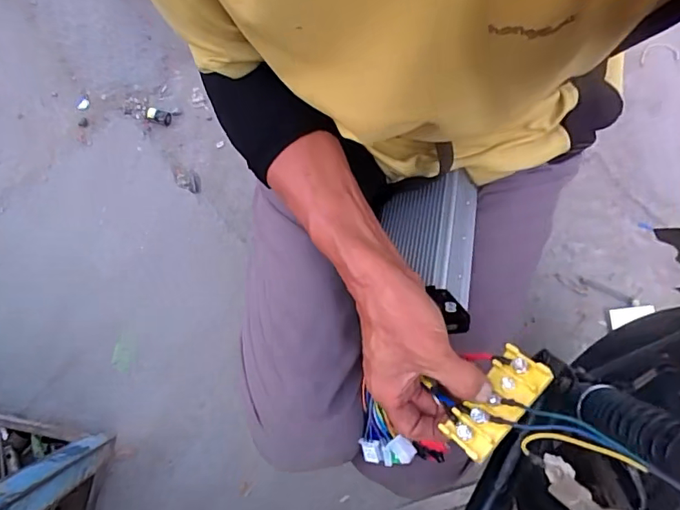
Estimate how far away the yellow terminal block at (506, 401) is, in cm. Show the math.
Opposite edges: (540, 362), (464, 452)
Real span ~ 8.6 cm
Span in pixels = sqrt((540 - 464)**2 + (452 - 362)**2) = 118 px
Focal length ~ 490 px
Depth = focal length * real span / span in pixels = 490 * 8.6 / 118 = 35.7 cm
